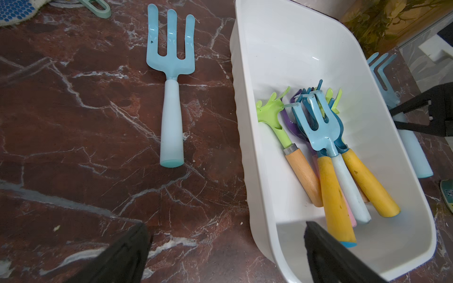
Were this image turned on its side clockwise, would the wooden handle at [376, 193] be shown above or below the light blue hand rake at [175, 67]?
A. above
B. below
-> B.
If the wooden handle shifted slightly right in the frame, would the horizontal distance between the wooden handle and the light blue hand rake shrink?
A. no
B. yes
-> A.
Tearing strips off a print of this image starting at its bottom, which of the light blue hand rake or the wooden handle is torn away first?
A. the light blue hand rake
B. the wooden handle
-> B.
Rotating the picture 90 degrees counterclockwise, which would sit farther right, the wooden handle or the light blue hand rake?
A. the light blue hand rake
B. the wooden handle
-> B.
